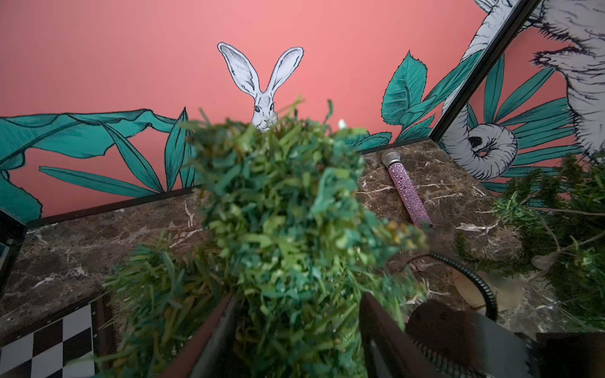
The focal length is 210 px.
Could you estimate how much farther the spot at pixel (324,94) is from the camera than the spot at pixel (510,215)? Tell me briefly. 20.9 centimetres.
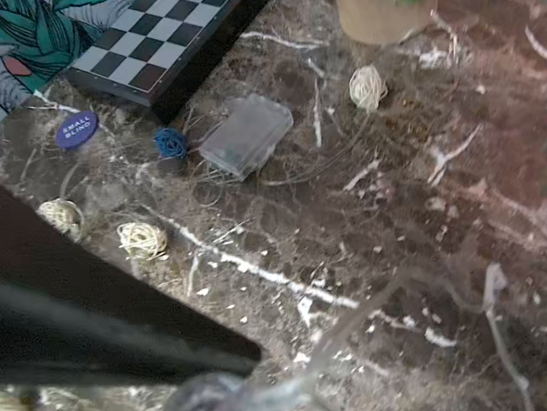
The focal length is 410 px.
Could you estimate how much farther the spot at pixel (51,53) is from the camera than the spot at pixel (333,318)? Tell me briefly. 34.0 centimetres.
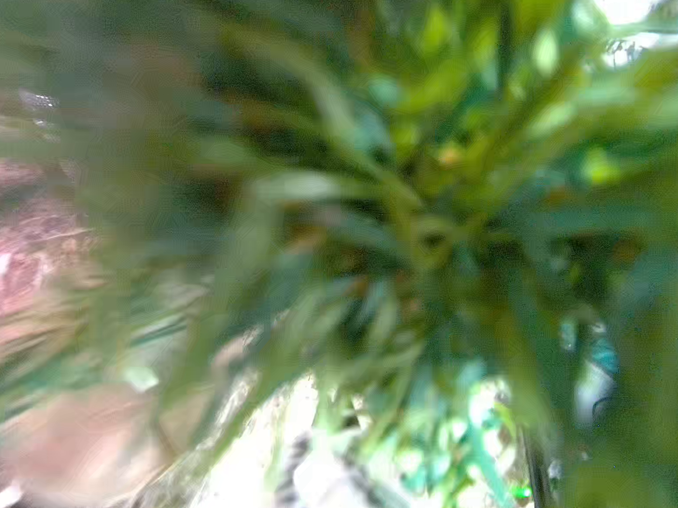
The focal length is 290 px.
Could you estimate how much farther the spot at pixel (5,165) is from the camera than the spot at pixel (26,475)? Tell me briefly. 6.2 centimetres.
